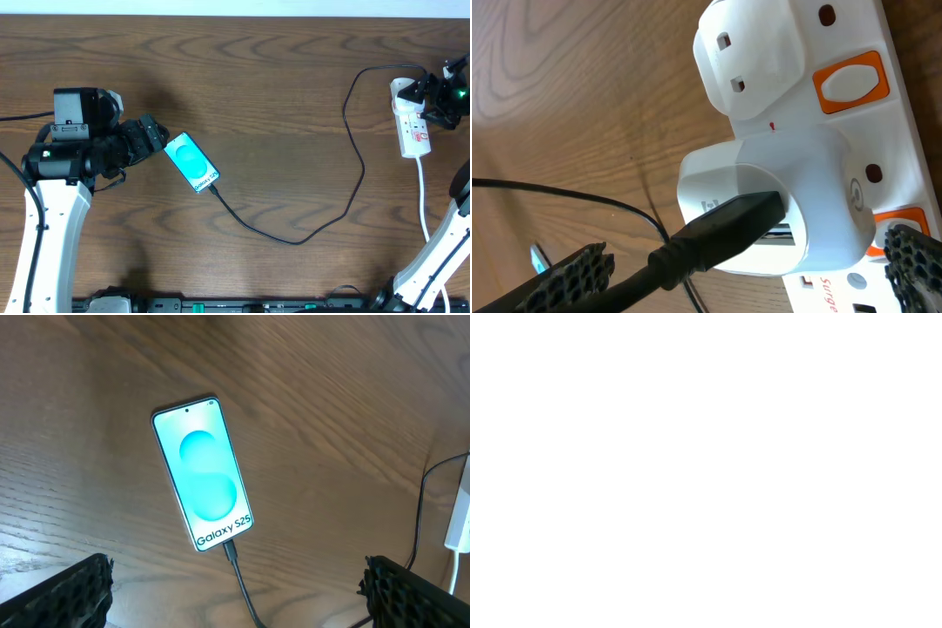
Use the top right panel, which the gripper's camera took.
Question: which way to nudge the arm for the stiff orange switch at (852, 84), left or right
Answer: right

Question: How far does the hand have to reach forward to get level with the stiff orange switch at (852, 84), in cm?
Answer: about 2.4 centimetres

